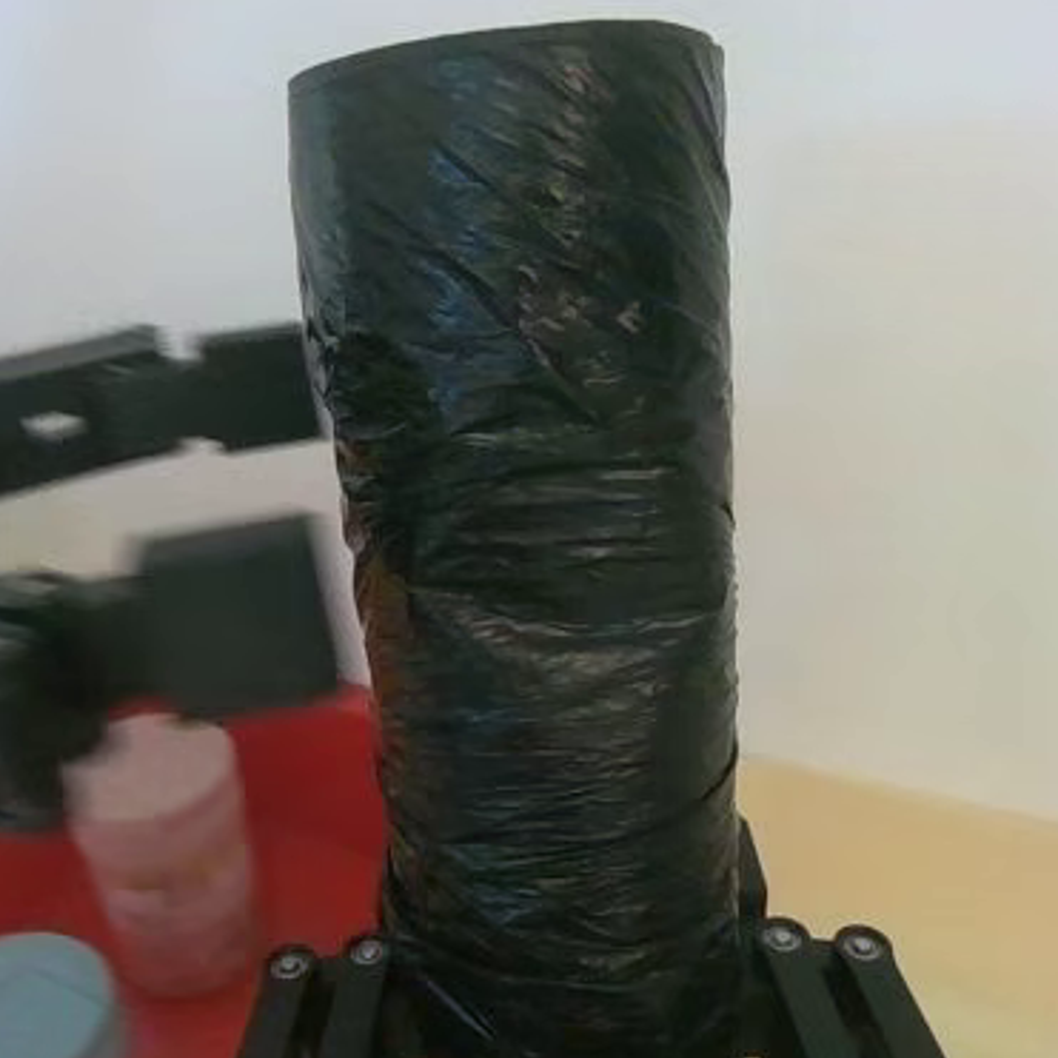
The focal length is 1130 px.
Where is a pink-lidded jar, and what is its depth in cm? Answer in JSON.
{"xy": [155, 802], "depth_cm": 32.1}
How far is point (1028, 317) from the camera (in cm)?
25.5
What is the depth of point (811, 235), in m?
0.26
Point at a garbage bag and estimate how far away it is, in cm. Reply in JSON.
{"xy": [509, 195], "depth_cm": 9.4}
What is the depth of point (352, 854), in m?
0.41
